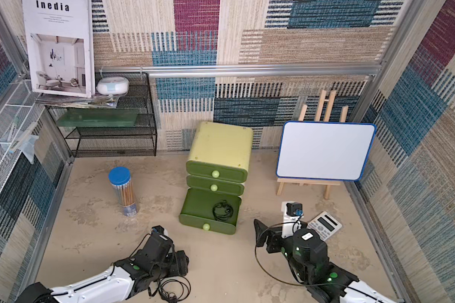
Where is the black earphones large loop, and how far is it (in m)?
(214, 207), 1.035 m
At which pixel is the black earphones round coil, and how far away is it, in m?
(222, 210), 1.033 m
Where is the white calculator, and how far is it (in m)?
(326, 226), 0.983 m
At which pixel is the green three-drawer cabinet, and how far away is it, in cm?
(217, 164), 88.9 cm
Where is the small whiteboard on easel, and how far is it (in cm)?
(311, 152), 99.6 cm
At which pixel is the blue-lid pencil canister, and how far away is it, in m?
(119, 177), 0.887 m
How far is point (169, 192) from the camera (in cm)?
111.2
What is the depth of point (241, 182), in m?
0.933
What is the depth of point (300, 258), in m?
0.628
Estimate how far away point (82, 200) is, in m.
1.087
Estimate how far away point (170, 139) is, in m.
1.223
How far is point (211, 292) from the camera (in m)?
0.864
